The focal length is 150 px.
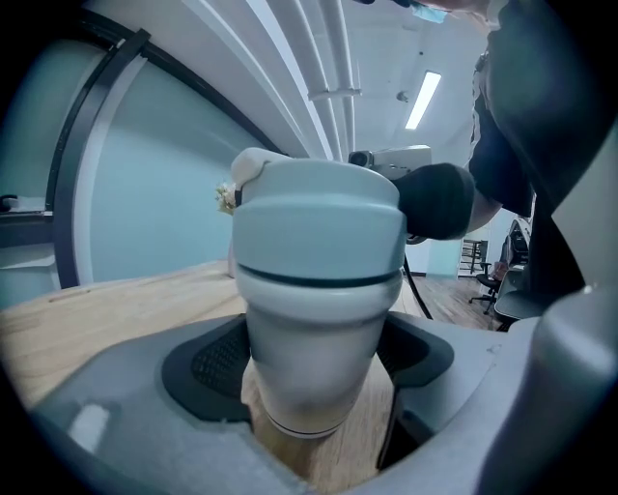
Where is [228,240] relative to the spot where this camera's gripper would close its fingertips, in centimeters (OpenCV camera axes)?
(-64.2, -11.1, 93.4)

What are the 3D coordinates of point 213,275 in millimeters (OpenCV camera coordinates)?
(-298, 85, 401)

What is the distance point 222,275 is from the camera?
16.15 inches

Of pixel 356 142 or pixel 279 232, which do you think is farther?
pixel 356 142

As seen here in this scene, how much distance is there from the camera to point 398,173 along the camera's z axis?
0.126m

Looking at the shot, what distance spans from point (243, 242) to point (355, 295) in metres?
0.041

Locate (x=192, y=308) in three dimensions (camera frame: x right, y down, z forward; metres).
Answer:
(-0.214, 0.112, 0.212)

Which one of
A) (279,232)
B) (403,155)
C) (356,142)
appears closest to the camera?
(279,232)

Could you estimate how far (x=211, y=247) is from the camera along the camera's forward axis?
0.901 m

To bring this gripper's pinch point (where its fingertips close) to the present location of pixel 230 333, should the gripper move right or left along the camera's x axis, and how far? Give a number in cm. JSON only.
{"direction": "left", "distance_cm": 4.4}

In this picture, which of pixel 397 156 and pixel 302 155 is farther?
pixel 302 155

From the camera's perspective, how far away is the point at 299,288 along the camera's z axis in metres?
0.042

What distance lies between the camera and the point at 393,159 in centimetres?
13.0

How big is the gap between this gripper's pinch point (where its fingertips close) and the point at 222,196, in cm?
45.4

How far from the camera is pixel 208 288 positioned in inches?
11.96

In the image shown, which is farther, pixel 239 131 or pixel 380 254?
pixel 239 131

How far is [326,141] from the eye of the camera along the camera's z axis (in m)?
1.634

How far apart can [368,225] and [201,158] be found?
3.653 feet

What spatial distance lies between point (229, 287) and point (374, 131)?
12.524 ft

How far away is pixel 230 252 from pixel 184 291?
0.169 meters

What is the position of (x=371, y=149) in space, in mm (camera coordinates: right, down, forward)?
(1406, -2264, 2841)

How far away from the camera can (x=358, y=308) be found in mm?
42

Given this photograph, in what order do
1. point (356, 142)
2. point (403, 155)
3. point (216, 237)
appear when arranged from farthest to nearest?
point (356, 142)
point (216, 237)
point (403, 155)

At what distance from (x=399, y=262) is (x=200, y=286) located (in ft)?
1.344

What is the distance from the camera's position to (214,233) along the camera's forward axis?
2.998ft

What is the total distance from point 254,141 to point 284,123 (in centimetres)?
33.6

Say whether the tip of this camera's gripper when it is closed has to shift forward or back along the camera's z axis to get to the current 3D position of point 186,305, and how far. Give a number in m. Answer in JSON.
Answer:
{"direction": "forward", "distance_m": 0.106}
